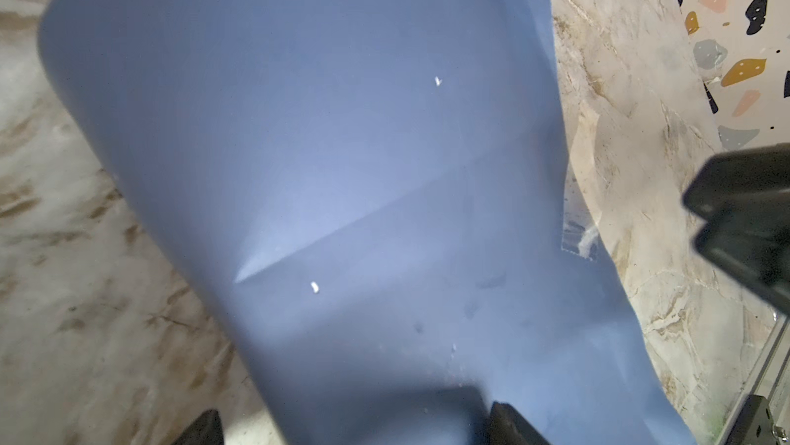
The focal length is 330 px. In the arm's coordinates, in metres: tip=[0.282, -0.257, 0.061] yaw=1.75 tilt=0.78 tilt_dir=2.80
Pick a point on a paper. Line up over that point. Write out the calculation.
Paper: at (325, 133)
Going straight down, the gripper lands at: (354, 434)
Error right in the image ≈ -0.020 m
Error up in the image ≈ 0.070 m
Image right, in the arm's axes = (cos(yaw), sin(yaw)) = (cos(1.75), sin(1.75)) = (-0.178, 0.984)
Image up, in the arm's axes = (-sin(yaw), cos(yaw)) = (-0.984, -0.178)
Move = error right × image right + error up × image up = -0.020 × (-0.178, 0.984) + 0.070 × (-0.984, -0.178) = (-0.065, -0.032) m
New position = tip + move = (0.282, -0.257) + (-0.065, -0.032) = (0.217, -0.289) m
Length of the move = √((-0.065)² + (-0.032)²) = 0.072 m
Lined up before moving (within 0.02 m)? 0.072 ≥ 0.02, so no
